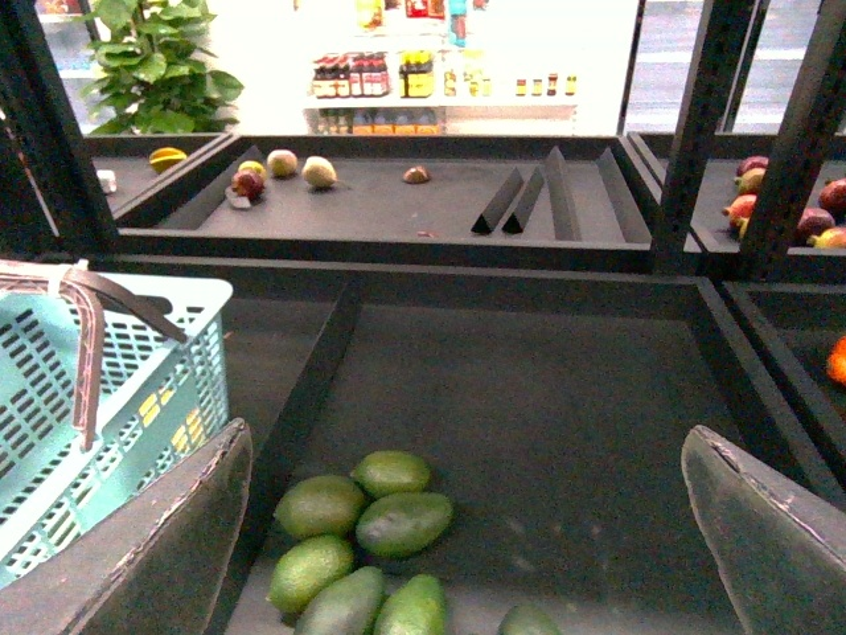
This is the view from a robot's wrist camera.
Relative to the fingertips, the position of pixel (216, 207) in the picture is higher.
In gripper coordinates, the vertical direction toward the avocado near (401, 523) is down.
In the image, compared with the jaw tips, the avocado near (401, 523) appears lower.
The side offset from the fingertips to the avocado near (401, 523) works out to 3.1cm to the left.
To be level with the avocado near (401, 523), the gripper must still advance 27.1cm.
